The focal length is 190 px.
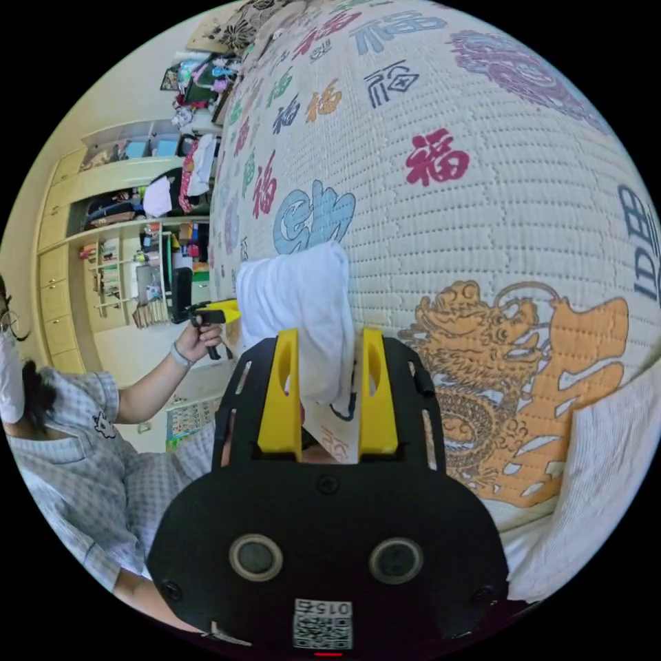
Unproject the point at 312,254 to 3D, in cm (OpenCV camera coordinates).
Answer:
(-1.7, -7.0, 15.8)

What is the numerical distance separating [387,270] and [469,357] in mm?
76

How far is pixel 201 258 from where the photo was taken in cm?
198.3

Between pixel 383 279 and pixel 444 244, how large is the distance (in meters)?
0.048

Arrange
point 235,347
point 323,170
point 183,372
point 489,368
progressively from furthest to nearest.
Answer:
1. point 235,347
2. point 183,372
3. point 323,170
4. point 489,368

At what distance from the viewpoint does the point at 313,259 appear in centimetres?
15.8

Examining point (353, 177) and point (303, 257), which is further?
point (303, 257)

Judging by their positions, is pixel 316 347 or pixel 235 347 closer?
pixel 316 347

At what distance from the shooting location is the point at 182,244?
5.624ft

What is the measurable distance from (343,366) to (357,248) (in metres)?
0.097

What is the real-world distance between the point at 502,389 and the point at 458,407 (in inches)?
1.20

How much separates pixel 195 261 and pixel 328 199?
2.551 meters

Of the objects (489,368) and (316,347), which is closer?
(489,368)

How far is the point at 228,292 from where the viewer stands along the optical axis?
19.50 inches

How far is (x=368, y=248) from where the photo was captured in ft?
0.435

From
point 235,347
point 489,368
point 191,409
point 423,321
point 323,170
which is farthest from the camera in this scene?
point 191,409

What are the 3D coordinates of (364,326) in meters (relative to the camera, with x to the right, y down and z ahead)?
(0.025, -0.007, 0.151)

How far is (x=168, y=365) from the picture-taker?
36.1cm

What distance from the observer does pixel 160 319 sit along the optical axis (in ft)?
5.263

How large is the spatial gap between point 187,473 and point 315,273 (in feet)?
1.529

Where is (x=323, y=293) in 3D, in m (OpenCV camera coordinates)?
(-0.007, -0.035, 0.157)

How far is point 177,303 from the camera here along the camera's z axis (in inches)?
12.44

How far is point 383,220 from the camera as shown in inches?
4.63
